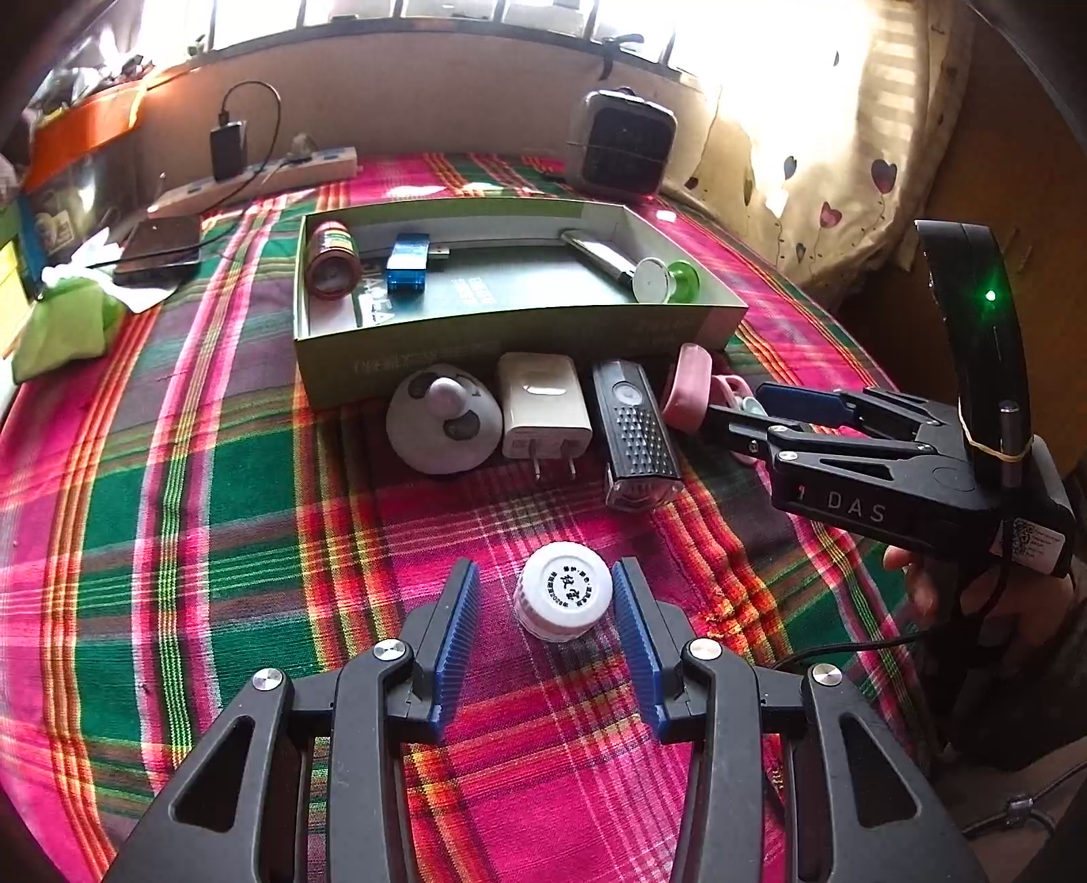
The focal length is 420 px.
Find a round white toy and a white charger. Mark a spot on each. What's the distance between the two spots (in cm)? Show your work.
Round white toy: at (442, 427), depth ≈ 14.0 cm
White charger: at (544, 407), depth ≈ 15.2 cm
Gap across the image ≈ 3.6 cm
Depth gap = 15.2 - 14.0 = 1.2 cm
Distance = √(gap across the image² + depth gap²) = √(3.6² + 1.2²) = 3.8 cm
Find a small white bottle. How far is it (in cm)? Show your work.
Position in the image: (562, 591)
Opposite edges: (540, 638), (586, 546)
Apparent span = √((586 - 540)² + (638 - 546)²) = 103 px
Real span ≈ 3.0 cm
Distance = focal length × real span / apparent span = 420 × 3.0 / 103 = 12.2 cm
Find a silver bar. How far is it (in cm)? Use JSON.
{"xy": [598, 254], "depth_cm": 26.6}
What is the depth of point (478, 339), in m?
0.16
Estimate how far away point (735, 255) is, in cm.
39.0
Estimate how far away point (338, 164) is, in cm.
32.4
